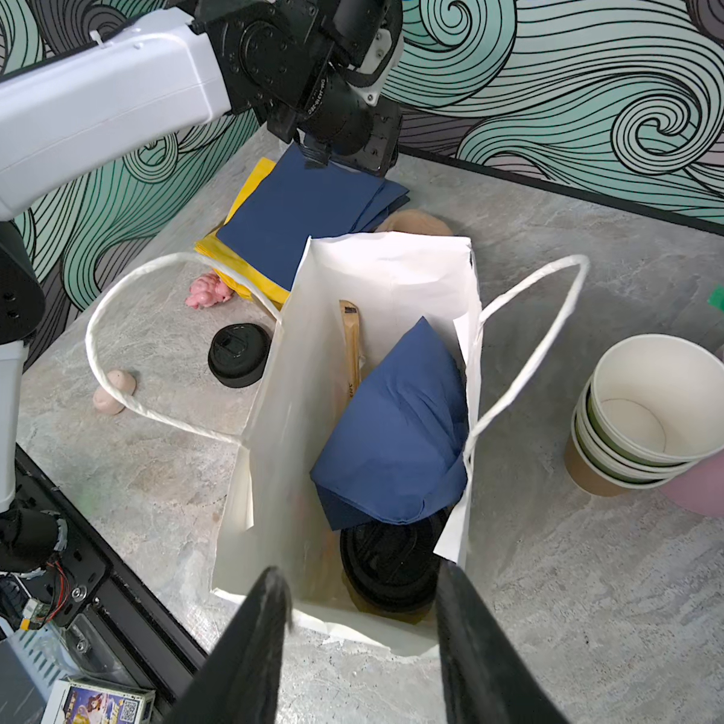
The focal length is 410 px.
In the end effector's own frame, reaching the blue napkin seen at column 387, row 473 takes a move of 21 mm to the right, 91 mm down and 138 mm forward.
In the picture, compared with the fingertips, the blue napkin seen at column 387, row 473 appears higher.
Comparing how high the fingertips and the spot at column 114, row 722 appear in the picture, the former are higher.
